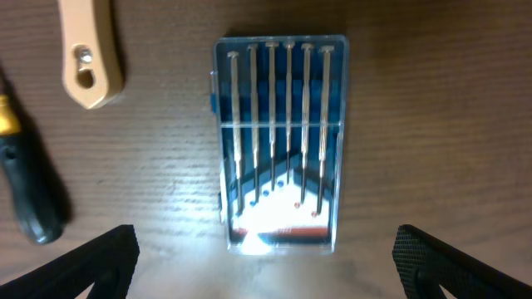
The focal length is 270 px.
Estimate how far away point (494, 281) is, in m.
0.060
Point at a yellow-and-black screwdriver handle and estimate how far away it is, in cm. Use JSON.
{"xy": [36, 208], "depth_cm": 16.7}
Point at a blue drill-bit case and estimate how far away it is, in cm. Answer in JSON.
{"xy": [278, 227], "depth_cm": 18.2}
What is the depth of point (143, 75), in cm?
15.8
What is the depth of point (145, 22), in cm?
14.8
